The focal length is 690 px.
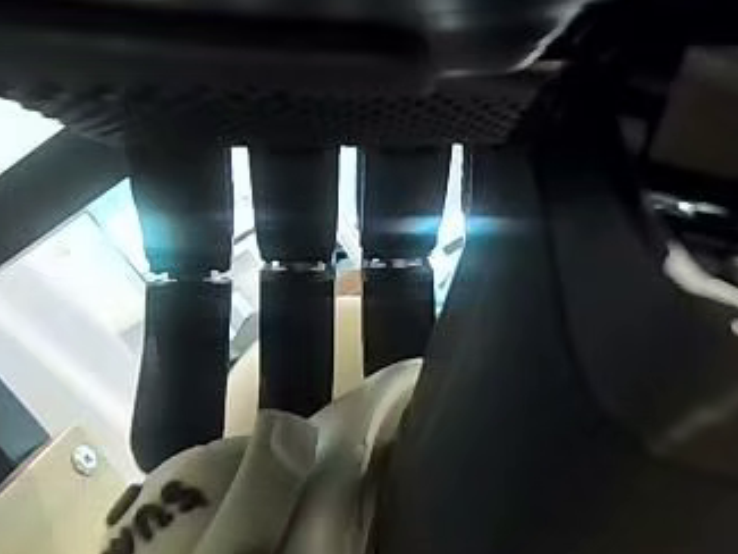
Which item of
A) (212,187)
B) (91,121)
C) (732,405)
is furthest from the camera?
(212,187)

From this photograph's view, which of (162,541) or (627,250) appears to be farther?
(162,541)

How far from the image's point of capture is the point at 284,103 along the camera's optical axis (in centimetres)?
7.1

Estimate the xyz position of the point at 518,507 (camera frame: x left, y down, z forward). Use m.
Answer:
(-0.014, 0.022, 0.068)

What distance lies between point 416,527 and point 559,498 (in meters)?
0.02

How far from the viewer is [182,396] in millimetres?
139

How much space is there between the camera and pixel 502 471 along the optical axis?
0.223 ft

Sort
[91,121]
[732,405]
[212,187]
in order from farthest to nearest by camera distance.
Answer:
[212,187] > [91,121] > [732,405]

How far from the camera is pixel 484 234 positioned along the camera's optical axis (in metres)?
0.07

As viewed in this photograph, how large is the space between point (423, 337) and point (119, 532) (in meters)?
0.07

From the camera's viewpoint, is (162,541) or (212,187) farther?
(212,187)

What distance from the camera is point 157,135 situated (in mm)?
81

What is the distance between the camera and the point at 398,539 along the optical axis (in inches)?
3.33

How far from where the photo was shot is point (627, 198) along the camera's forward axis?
0.182ft

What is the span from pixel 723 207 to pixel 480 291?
24mm

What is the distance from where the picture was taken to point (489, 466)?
2.73 inches

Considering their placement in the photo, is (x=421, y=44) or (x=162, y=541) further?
(x=162, y=541)

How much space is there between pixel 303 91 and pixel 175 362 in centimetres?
9.0

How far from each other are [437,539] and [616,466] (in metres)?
0.03

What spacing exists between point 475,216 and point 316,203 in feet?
0.22

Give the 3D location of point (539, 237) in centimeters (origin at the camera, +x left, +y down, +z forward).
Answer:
(-1.5, -0.4, 6.1)

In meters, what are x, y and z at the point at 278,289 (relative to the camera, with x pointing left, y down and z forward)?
(0.019, 0.003, 0.146)

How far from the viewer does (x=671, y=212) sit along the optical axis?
60 mm
